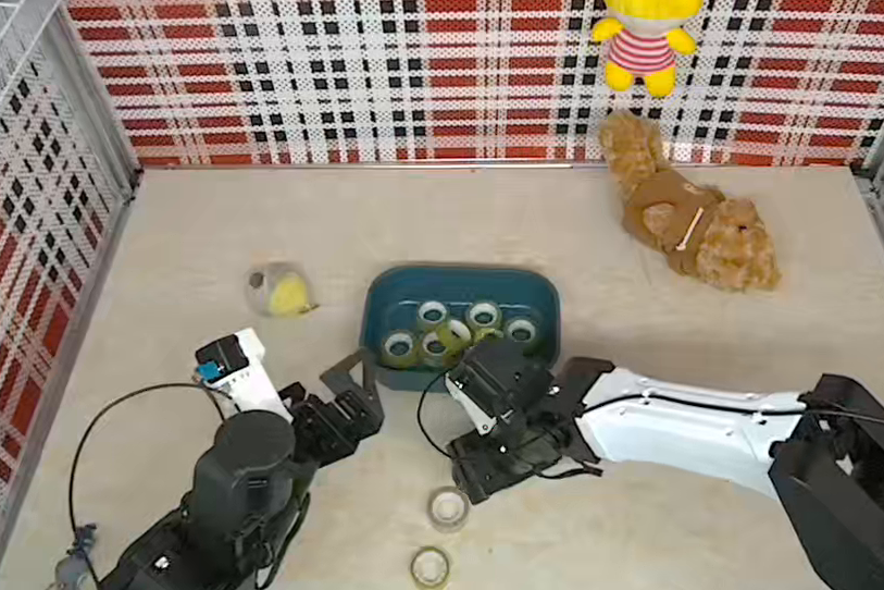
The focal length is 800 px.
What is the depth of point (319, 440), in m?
0.680
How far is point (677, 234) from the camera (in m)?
1.037
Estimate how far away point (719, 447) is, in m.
0.544
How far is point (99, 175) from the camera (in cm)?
122.8
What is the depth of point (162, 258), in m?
1.144
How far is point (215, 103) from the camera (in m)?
1.200
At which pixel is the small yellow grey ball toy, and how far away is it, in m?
(285, 290), 1.028 m
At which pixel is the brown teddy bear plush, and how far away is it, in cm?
(707, 235), 104.3 cm
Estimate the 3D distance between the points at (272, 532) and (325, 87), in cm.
74.4
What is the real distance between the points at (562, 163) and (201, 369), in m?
0.774
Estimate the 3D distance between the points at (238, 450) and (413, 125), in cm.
76.8
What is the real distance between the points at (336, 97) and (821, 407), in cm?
87.1
